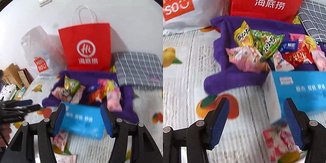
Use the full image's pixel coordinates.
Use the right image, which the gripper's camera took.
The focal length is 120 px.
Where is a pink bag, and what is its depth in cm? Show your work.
Location: (247, 59)
Edge pixels: (228, 56), (265, 61)
Size in pixels = √((265 - 228)² + (61 - 56)²) = 37 px
Physical size ≈ 7.1 cm
Depth = focal length · physical size / size in pixels = 120 · 7.1 / 37 = 23.0 cm
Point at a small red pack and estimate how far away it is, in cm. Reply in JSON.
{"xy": [298, 58], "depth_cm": 28.7}
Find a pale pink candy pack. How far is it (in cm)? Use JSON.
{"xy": [321, 61], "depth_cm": 28.7}
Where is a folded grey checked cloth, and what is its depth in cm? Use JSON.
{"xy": [324, 22], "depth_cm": 43.9}
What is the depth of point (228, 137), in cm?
18.1
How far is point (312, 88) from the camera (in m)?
0.209
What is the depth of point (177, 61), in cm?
23.7
